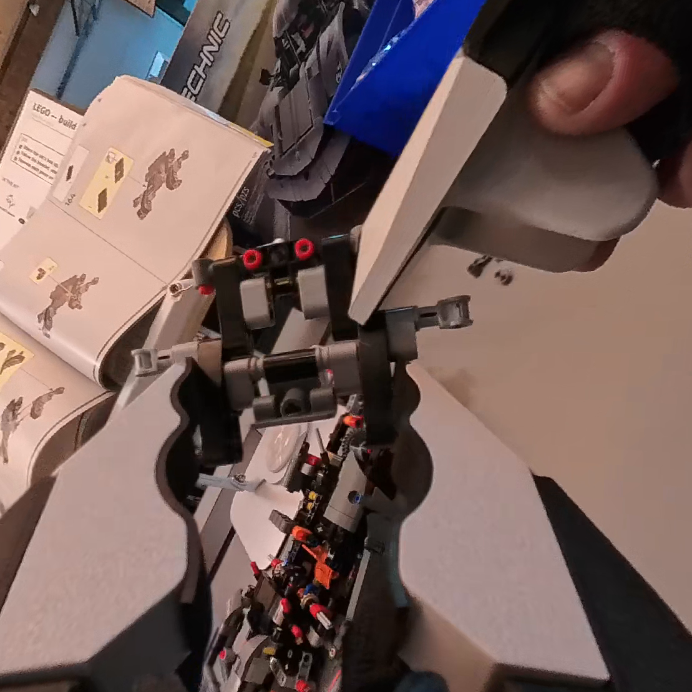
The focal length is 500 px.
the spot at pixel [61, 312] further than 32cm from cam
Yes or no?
yes
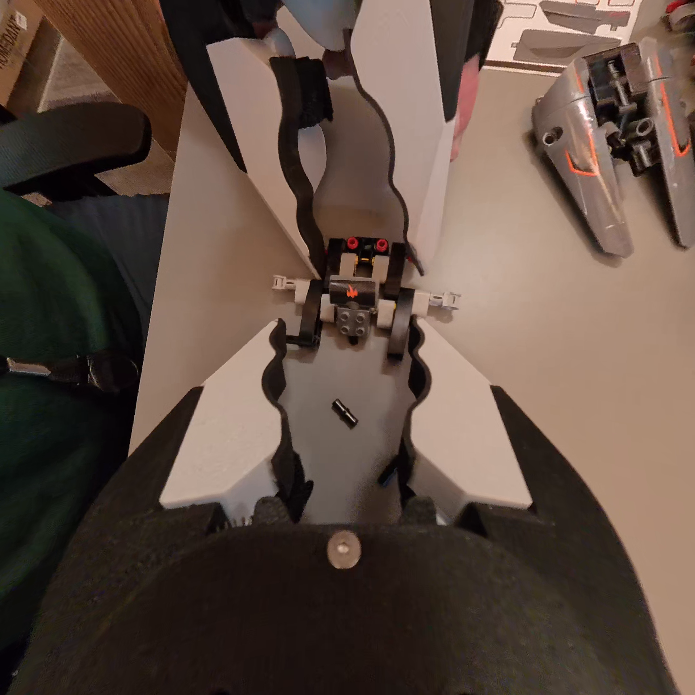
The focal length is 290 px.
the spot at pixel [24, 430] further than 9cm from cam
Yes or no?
yes
